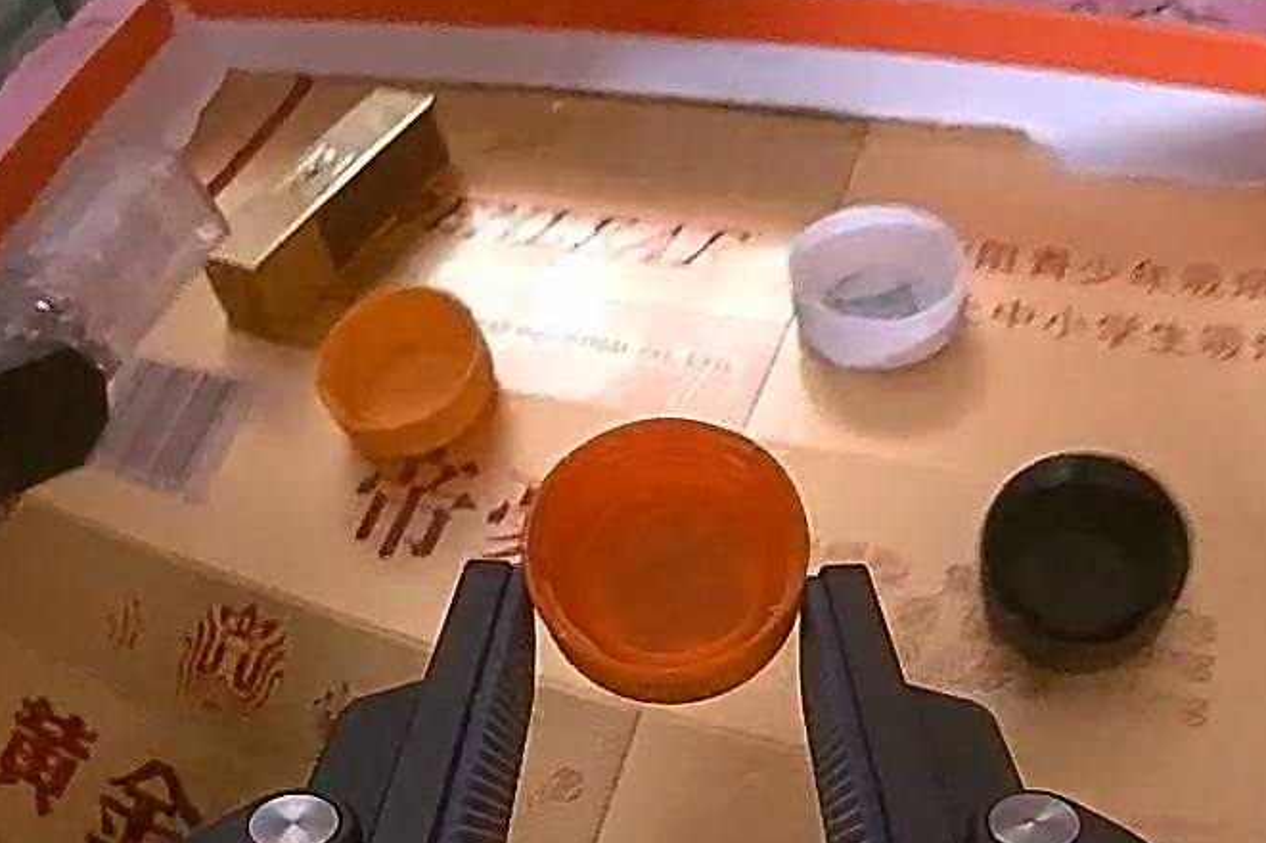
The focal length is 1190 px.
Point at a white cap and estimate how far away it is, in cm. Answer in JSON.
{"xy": [878, 284], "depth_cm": 19.8}
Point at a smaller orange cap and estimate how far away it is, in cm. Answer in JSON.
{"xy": [406, 361], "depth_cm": 20.2}
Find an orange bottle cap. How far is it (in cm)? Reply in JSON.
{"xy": [671, 552], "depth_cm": 12.3}
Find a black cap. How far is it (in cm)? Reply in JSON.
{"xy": [1086, 552], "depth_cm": 15.6}
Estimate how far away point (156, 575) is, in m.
0.197
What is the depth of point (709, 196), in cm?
23.7
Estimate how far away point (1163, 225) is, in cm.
20.9
